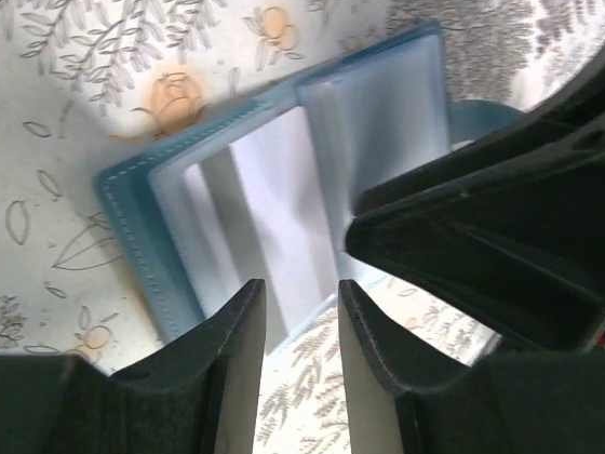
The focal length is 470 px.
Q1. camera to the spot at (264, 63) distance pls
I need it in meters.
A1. 0.159m

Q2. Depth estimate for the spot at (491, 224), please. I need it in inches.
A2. 5.6in

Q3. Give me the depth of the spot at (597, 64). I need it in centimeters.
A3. 15.6cm

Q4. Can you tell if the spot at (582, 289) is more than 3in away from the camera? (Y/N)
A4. Y

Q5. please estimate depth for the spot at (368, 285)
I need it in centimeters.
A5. 22.2cm

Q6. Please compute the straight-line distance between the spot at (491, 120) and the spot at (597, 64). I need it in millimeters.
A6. 82mm

